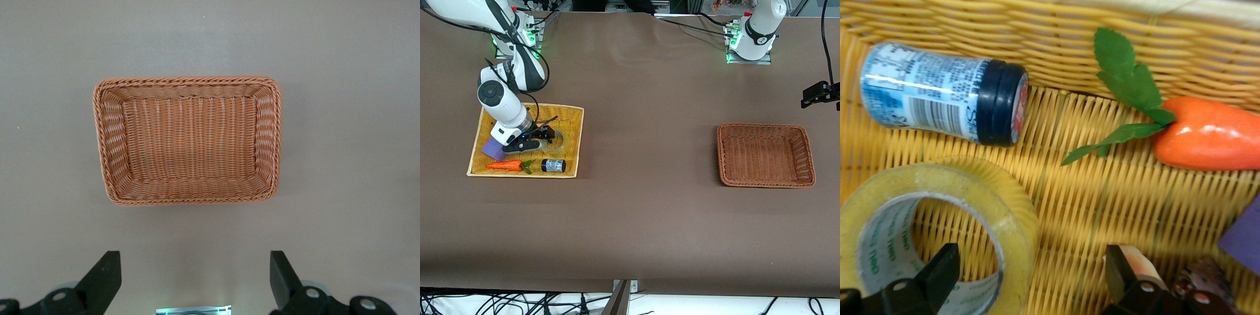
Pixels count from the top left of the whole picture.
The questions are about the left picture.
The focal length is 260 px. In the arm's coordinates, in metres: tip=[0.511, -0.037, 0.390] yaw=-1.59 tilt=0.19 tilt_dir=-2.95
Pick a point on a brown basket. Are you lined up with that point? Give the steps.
Brown basket: pixel (189, 81)
Spot straight below the gripper: (199, 140)
Error right in the image: about -0.013 m
Error up in the image: about 0.117 m
Image right, in the arm's axes = (cos(yaw), sin(yaw)) = (cos(-1.59), sin(-1.59)) = (-0.019, -1.000)
Image up, in the arm's axes = (-sin(yaw), cos(yaw)) = (1.000, -0.019)
Move = error right * image right + error up * image up = -0.013 * (-0.019, -1.000) + 0.117 * (1.000, -0.019) = (0.117, 0.011) m
Target = tip + move = (0.511, -0.037) + (0.117, 0.011) = (0.628, -0.026) m
Distance to move = sqrt(0.117^2 + 0.011^2) = 0.118 m
Lined up (within 0.02 m)? 0.118 >= 0.02, so no
